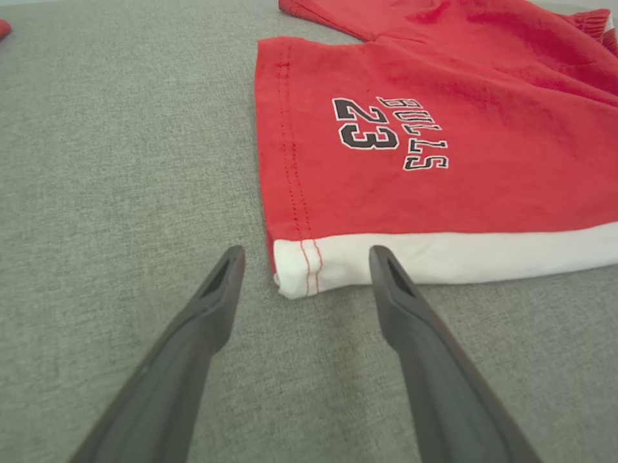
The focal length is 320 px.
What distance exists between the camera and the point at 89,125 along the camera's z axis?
148 millimetres

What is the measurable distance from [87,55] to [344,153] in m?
0.171

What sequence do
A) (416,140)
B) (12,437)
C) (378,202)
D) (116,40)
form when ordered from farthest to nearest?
(116,40), (416,140), (378,202), (12,437)

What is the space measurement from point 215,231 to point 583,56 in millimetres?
267

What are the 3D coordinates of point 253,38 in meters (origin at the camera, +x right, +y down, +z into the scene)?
(-0.039, -0.135, 0.214)

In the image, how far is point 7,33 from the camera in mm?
191

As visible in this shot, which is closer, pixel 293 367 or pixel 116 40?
pixel 293 367

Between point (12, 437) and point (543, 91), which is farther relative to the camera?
point (543, 91)

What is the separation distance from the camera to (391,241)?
0.133 meters

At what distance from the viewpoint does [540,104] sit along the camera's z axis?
18.0 cm

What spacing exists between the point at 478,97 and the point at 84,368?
0.228m

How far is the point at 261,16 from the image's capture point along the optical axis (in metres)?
0.242

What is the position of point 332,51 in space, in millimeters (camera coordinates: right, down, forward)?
(13, -101, 175)

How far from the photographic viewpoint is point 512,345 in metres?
0.129

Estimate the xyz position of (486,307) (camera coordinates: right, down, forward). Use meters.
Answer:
(0.074, 0.032, 0.134)

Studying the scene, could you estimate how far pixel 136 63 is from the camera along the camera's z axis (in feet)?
0.592

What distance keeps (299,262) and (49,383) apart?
0.292 feet

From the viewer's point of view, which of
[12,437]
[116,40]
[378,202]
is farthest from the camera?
[116,40]

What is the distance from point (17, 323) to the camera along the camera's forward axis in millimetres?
102

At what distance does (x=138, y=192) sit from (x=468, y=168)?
0.520ft

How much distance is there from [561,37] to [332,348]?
0.261 m

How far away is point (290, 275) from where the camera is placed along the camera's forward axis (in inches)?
4.48

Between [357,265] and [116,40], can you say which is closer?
[357,265]
